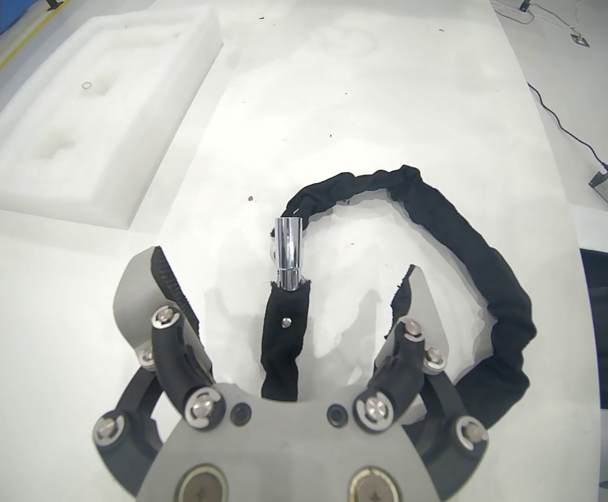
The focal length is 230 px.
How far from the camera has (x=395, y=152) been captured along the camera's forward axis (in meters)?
0.218

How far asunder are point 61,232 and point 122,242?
6.8cm

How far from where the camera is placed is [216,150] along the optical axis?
0.230m

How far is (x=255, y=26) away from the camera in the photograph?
12.29 inches

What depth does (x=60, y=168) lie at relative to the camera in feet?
0.626

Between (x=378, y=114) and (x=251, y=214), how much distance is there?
175 mm

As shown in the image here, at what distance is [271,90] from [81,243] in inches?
10.05

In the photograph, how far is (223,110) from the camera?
0.824 ft

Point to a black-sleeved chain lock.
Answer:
[510,304]

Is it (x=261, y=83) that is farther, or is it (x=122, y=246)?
(x=261, y=83)

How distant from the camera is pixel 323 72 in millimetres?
266

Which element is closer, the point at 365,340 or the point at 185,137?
the point at 365,340

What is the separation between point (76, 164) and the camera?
189 millimetres

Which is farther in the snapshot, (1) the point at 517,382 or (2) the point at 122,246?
(2) the point at 122,246

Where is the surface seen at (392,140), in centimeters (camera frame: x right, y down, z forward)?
(10.2, -11.5, 22.3)

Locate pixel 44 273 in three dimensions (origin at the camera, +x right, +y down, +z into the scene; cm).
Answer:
(-22.1, 1.6, 19.0)

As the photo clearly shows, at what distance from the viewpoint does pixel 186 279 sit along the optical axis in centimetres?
18.2

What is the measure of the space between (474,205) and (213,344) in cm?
24.5
